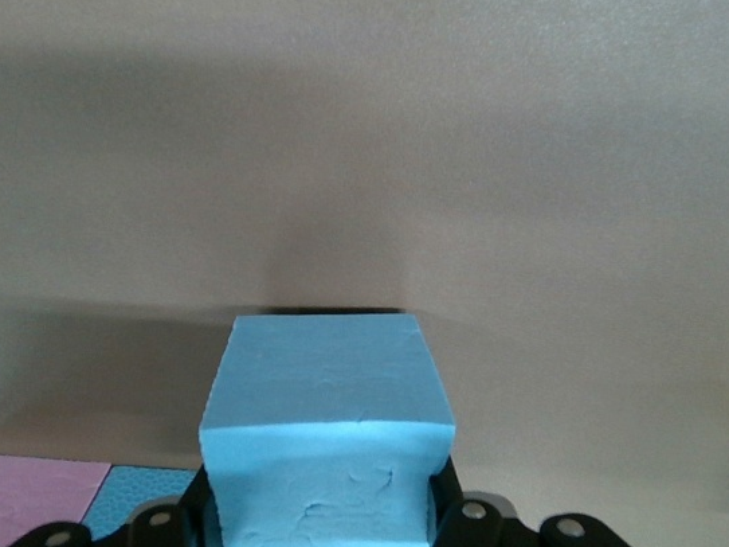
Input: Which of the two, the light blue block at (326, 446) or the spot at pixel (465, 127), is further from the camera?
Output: The spot at pixel (465, 127).
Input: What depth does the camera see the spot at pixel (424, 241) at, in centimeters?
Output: Roughly 17.4 cm.
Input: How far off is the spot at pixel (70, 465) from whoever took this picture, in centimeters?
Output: Looks like 21.1 cm.
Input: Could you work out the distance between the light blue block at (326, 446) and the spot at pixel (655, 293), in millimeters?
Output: Somewhere around 130 mm.
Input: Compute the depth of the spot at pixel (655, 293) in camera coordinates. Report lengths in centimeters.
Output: The spot at pixel (655, 293) sits about 18.2 cm away.
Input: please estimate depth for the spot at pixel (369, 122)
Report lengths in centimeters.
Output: Close to 15.8 cm.
